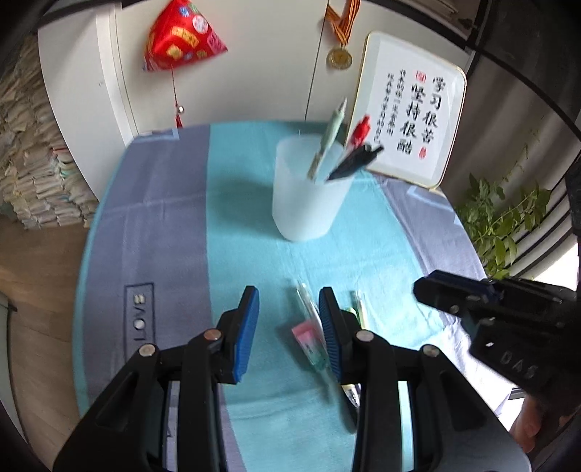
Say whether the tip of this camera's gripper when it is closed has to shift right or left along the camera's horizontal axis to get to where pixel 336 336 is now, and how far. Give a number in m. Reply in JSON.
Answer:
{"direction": "right", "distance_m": 0.017}

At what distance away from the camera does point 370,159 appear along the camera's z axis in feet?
0.544

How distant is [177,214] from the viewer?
248 mm

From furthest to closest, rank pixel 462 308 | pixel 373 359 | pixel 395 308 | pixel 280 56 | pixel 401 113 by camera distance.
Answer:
1. pixel 280 56
2. pixel 401 113
3. pixel 395 308
4. pixel 462 308
5. pixel 373 359

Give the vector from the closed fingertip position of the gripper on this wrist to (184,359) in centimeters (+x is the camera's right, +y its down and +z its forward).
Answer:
(-3.6, 0.7, -7.0)

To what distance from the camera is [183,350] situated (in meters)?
0.067

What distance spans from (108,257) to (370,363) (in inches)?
11.17

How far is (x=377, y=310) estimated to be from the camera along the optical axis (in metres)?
0.217

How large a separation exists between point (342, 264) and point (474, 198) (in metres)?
0.495

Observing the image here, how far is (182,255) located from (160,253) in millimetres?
29

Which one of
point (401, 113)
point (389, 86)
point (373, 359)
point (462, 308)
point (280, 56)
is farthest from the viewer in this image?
point (280, 56)

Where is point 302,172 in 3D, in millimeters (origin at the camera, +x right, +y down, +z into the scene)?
(11, -68, 228)

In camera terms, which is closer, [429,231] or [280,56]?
[429,231]

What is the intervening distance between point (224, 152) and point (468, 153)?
0.825 metres

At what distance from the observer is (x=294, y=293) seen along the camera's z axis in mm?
218

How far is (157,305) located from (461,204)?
68.4 cm

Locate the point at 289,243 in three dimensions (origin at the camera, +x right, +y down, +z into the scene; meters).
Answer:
(-0.003, 0.006, 0.248)

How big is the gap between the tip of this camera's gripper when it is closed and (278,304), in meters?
0.086

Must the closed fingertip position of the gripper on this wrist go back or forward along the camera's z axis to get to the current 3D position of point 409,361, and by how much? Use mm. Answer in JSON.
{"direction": "back", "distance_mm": 67}

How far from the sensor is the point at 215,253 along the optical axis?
0.751 ft

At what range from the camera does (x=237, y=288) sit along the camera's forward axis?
0.212 meters

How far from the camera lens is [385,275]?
242mm

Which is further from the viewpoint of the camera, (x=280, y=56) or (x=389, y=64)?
(x=280, y=56)

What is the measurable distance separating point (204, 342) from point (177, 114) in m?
0.519

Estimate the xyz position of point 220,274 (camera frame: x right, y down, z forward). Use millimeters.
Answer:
(-73, 38, 217)

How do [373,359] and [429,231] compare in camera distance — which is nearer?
[373,359]

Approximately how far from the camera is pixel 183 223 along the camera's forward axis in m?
0.243
